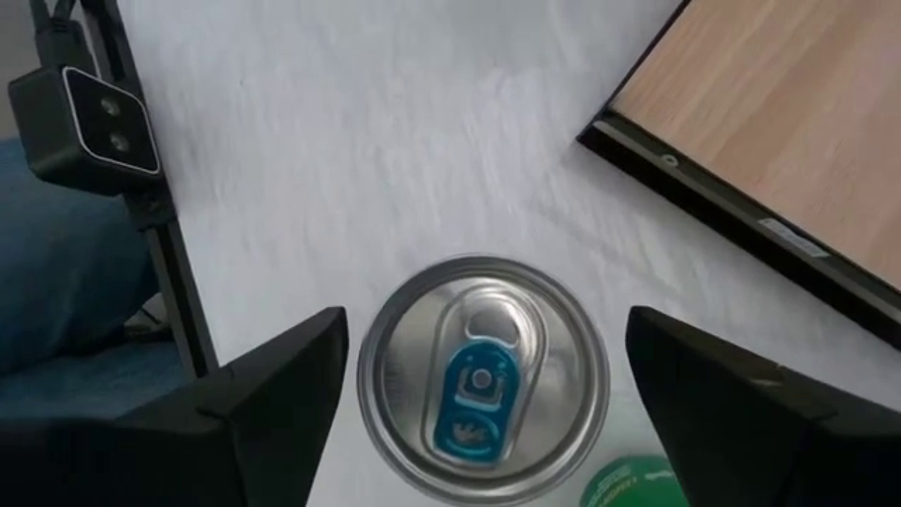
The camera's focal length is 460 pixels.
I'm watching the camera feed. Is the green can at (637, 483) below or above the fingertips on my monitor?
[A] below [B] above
[A] below
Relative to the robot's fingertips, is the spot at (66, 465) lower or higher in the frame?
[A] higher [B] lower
[B] lower
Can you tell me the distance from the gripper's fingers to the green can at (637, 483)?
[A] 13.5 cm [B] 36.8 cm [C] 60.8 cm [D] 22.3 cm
[A] 13.5 cm
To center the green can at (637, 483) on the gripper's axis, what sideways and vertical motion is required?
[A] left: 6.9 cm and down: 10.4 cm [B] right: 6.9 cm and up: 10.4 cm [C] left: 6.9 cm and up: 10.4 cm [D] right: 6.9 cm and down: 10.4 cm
[D] right: 6.9 cm and down: 10.4 cm
